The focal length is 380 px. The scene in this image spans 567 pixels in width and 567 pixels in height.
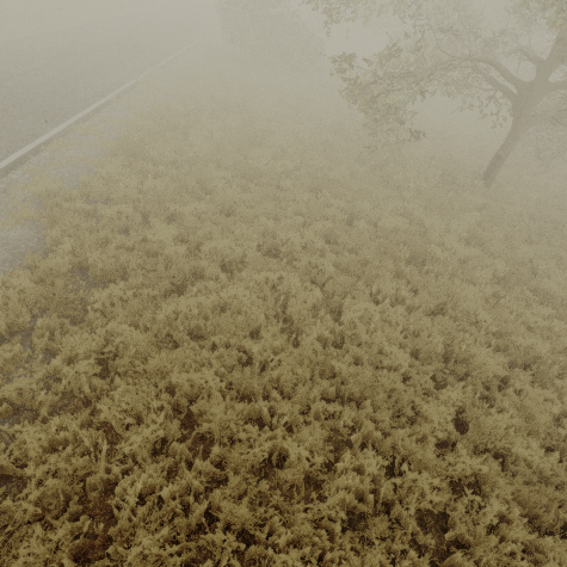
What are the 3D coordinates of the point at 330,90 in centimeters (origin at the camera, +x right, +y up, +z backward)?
(280, 1156, -2174)

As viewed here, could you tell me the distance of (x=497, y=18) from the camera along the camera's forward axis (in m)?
25.0

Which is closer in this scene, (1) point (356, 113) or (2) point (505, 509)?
(2) point (505, 509)

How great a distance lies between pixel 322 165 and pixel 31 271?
29.7 ft

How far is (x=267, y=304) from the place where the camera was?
7314 millimetres

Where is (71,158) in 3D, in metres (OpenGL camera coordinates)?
(-5.88, 3.53, -10.83)

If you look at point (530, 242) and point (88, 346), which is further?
point (530, 242)

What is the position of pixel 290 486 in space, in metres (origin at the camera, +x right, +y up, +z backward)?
(0.12, -2.62, -5.23)

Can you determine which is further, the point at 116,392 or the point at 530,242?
the point at 530,242

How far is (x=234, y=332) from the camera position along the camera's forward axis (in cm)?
683

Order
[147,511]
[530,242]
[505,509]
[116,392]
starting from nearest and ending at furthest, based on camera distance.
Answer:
[147,511]
[505,509]
[116,392]
[530,242]

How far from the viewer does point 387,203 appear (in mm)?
11357

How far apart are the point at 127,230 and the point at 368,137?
1124 cm

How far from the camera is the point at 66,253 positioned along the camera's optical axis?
7523 millimetres

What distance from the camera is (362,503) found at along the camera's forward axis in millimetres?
5078

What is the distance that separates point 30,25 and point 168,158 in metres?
21.0

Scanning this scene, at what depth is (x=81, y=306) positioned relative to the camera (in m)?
6.46

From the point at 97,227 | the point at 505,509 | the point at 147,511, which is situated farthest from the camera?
the point at 97,227

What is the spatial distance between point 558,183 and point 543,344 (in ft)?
38.3

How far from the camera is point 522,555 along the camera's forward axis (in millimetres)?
4694

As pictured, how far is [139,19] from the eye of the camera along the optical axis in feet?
99.9

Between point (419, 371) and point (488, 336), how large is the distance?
2136mm

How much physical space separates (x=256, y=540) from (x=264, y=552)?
26 cm
